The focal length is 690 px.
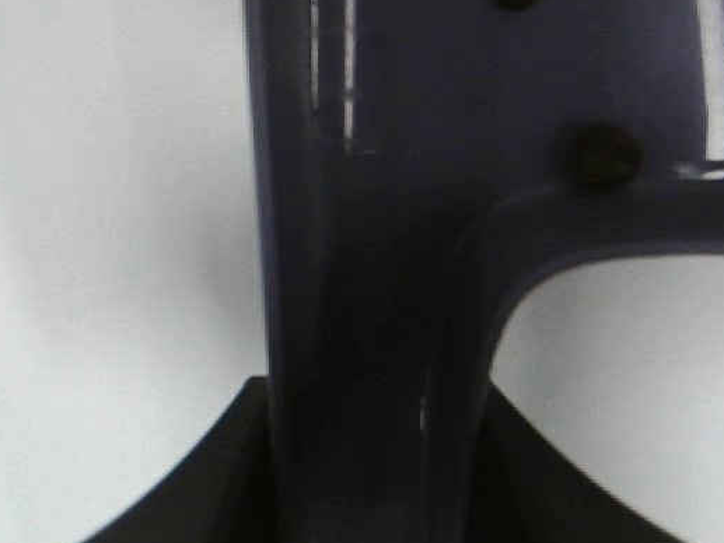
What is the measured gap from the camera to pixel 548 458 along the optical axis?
0.090m

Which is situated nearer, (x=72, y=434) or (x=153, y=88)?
(x=153, y=88)

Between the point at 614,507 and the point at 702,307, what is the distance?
3.36 inches

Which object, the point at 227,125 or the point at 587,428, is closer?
the point at 227,125

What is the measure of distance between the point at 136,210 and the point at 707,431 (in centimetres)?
13.6

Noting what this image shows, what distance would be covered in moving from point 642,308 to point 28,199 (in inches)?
5.10

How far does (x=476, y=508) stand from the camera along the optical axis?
10.2cm

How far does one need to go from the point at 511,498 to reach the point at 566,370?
0.078 metres

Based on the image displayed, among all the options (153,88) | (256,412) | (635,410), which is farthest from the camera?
(635,410)

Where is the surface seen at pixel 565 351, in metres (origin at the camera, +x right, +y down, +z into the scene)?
(0.045, 0.018, 0.154)

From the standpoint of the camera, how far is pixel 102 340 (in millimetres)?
152

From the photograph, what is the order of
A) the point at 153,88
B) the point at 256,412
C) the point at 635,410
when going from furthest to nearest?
the point at 635,410
the point at 153,88
the point at 256,412

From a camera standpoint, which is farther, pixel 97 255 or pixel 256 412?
pixel 97 255

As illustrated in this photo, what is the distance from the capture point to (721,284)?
5.81 inches

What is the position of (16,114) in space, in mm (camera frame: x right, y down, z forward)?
(-66, -30, 132)

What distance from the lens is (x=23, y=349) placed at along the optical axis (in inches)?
6.01

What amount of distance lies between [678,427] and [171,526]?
127 millimetres

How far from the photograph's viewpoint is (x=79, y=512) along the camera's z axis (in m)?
0.170

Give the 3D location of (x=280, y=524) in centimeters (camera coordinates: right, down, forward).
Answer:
(-1.4, 4.3, 12.0)

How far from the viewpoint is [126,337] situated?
152 mm

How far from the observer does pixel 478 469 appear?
0.100 meters

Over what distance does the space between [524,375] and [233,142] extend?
8.2 centimetres

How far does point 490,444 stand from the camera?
9.4cm
